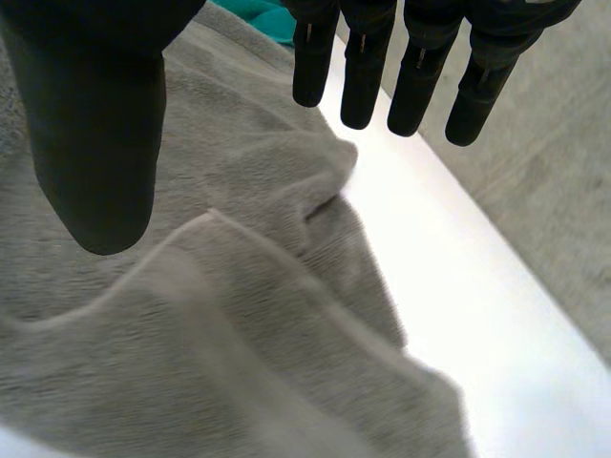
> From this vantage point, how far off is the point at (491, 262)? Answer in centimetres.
52.6 cm
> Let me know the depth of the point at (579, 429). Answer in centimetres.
37.8 cm
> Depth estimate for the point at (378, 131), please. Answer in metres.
0.612 m
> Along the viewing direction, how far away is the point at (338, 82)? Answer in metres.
0.656 m
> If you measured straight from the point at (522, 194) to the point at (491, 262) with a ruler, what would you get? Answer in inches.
6.5 in
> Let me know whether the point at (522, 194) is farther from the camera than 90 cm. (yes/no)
no
